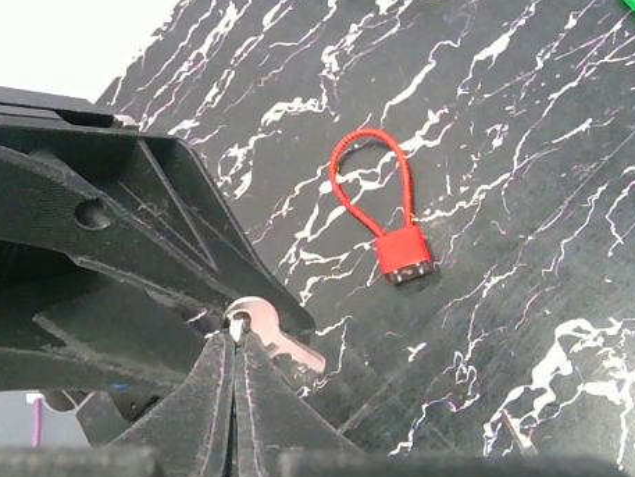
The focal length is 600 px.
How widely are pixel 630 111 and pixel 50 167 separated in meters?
0.402

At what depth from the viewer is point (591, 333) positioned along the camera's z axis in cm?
38.1

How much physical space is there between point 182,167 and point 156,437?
0.132 meters

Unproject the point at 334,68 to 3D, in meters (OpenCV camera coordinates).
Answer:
(0.013, -0.153, 0.558)

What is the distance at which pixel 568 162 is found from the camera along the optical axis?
430 millimetres

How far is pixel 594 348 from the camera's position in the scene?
377 millimetres

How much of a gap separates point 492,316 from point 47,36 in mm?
577

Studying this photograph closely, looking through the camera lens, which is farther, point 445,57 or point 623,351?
point 445,57

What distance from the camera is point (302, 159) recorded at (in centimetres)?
53.3

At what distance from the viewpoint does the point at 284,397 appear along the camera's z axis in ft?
0.324

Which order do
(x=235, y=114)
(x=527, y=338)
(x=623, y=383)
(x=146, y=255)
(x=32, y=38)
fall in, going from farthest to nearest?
(x=32, y=38), (x=235, y=114), (x=527, y=338), (x=623, y=383), (x=146, y=255)

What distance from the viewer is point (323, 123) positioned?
1.768 feet

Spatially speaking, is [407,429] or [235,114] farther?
[235,114]

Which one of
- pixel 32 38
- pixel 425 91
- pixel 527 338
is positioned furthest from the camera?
pixel 32 38

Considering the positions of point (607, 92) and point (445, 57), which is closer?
point (607, 92)

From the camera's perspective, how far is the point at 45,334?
0.159m

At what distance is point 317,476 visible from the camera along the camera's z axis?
0.033m

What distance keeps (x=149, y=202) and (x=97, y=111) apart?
0.033 meters

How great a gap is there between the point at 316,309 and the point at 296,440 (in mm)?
387

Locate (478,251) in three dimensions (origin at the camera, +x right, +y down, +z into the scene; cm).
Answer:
(10.9, 0.9, 43.1)

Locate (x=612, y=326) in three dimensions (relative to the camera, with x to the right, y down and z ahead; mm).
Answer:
(173, 53, 378)

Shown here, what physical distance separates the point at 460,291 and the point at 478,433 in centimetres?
9.5

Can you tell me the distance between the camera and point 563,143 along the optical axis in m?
0.438
